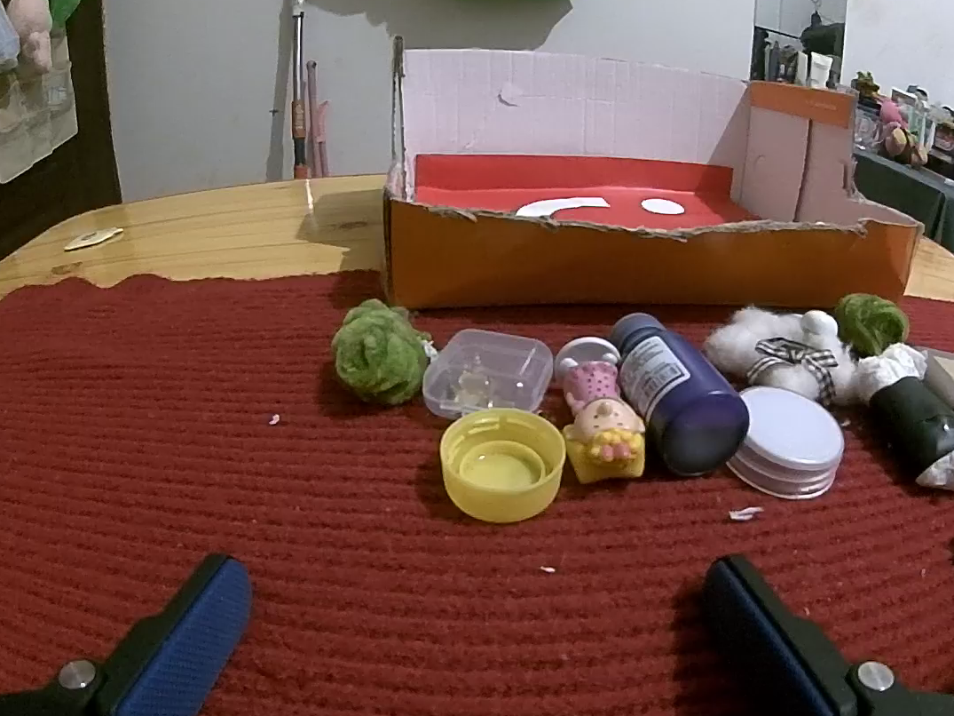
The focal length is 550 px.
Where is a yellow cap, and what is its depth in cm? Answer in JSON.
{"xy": [501, 459], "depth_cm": 13.7}
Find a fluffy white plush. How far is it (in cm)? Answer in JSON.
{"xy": [733, 343], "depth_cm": 17.6}
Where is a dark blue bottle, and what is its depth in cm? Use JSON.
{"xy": [694, 415], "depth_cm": 12.7}
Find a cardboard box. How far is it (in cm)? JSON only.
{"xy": [571, 138], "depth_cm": 36.4}
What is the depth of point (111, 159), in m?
1.19
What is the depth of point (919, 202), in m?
0.66
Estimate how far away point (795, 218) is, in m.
0.32
